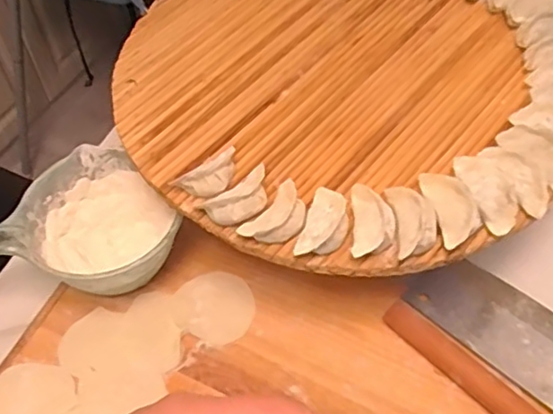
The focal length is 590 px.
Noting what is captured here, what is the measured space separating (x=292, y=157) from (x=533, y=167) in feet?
0.644

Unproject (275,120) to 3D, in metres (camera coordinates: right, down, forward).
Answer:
(-0.001, -0.083, 0.564)

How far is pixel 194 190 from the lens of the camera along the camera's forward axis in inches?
19.56

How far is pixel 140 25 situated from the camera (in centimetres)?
65.2

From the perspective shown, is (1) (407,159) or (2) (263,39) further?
(2) (263,39)

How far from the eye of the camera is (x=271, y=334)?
0.566 meters

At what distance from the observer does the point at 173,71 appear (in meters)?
0.608

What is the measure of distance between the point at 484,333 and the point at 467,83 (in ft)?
0.779

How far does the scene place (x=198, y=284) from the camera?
59.3 centimetres

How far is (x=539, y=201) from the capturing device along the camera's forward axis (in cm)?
48.7

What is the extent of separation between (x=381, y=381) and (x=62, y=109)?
4.782ft

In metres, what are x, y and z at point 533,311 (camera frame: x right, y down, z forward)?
(0.241, 0.098, 0.576)

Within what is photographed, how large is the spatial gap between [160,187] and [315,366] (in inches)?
8.63

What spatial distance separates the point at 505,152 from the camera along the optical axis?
503 mm

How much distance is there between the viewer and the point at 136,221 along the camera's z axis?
0.601 m

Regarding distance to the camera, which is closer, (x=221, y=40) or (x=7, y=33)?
(x=221, y=40)

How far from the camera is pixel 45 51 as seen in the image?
1512 mm

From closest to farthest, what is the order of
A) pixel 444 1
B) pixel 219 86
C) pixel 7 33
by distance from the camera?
pixel 219 86 < pixel 444 1 < pixel 7 33

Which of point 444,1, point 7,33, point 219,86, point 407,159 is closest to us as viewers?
point 407,159

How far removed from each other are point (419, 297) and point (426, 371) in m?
0.076

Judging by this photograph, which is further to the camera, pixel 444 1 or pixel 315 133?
pixel 444 1

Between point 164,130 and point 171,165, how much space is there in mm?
46

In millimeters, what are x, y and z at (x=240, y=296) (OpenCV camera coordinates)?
(-37, 90, 588)
